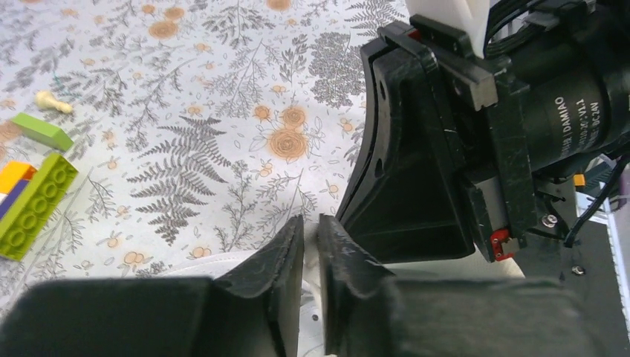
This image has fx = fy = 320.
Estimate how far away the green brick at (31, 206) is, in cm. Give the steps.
Actual size: about 3.1 cm
Endpoints: (18, 197), (48, 217)
Size in the image = sqrt((48 - 18)^2 + (217 - 197)^2) = 36 px
Distance from the camera = focal length * actual size / size in the image = 320 * 3.1 / 36 = 27.6 cm
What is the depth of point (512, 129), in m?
0.103
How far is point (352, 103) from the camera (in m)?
0.415
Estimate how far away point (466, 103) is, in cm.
10.3
